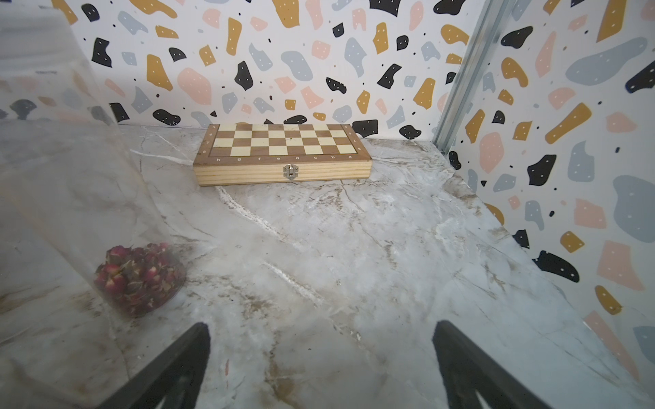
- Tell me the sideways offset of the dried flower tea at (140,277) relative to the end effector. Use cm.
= 13 to the left
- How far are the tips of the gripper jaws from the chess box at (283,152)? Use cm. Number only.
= 26
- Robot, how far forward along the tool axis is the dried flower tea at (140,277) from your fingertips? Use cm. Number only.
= 6
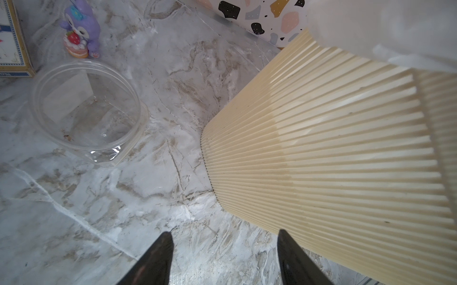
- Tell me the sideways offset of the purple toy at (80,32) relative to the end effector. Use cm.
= 19 to the left
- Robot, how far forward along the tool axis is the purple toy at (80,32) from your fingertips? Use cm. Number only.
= 19
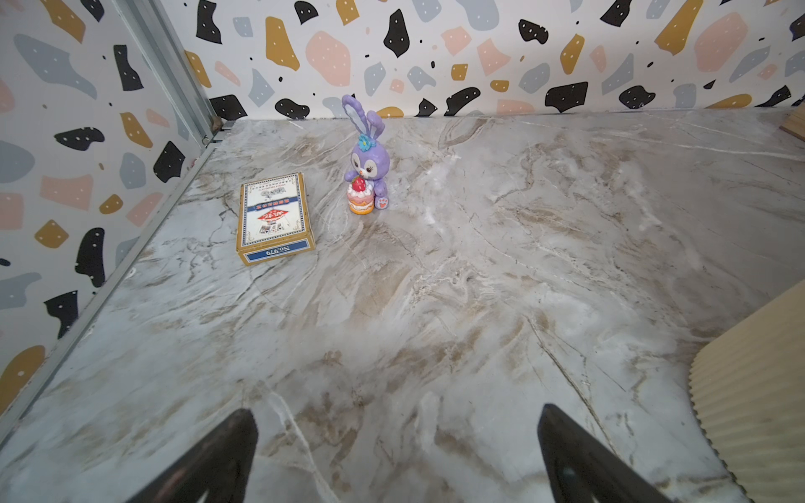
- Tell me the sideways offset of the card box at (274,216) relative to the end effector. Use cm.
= 11 to the left
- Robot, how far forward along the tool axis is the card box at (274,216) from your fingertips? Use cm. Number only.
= 18
